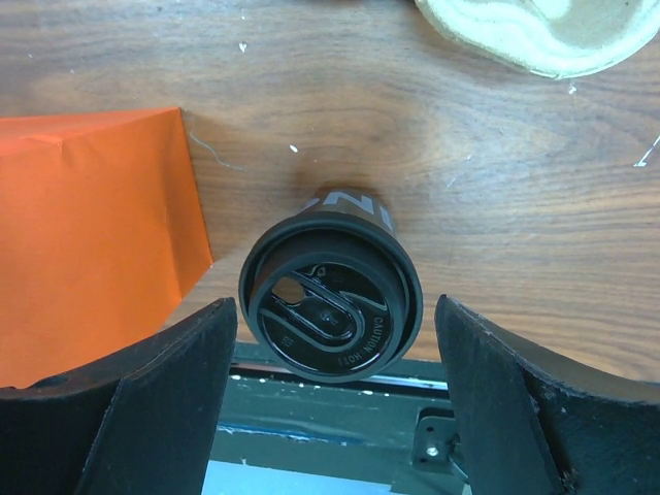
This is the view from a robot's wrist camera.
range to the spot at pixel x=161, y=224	0.239 metres
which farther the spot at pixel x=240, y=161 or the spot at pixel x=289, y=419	the spot at pixel x=289, y=419
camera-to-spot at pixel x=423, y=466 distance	0.365 metres
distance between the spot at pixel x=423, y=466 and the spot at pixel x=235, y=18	0.379 metres
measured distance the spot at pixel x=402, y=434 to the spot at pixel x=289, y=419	0.102 metres
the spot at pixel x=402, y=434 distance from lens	0.358 metres
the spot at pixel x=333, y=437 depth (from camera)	0.369 metres
